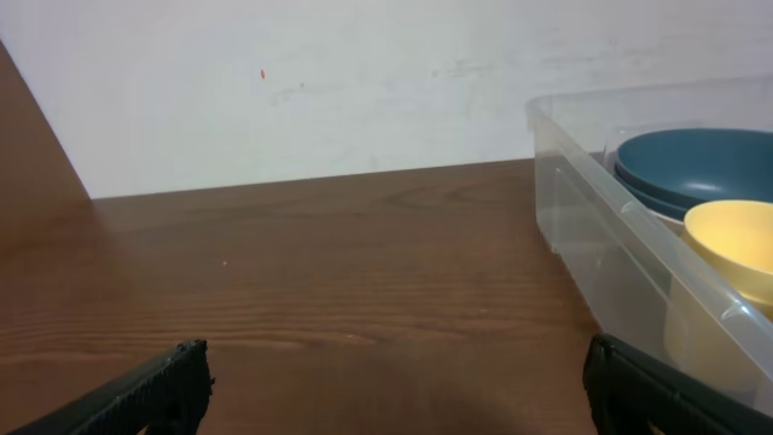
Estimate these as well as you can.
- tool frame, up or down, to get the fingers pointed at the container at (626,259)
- down
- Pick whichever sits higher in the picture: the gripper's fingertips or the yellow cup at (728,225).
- the yellow cup at (728,225)
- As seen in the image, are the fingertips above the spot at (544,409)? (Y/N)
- Y
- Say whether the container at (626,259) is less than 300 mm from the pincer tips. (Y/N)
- Y
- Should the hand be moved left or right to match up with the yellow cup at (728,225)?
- right
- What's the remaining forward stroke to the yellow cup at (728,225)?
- 132 mm
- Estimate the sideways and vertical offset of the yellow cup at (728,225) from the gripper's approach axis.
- right by 200 mm; down by 31 mm
